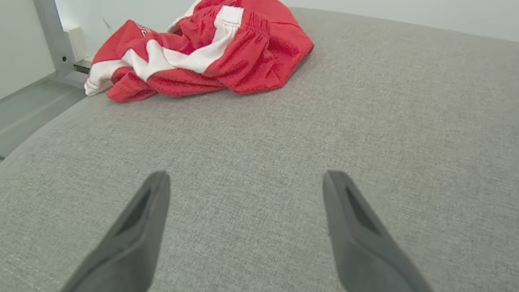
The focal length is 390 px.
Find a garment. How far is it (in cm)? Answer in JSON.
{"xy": [211, 46], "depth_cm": 30.6}
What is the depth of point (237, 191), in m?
0.249
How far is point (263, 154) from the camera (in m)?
0.270
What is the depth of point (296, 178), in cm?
25.3
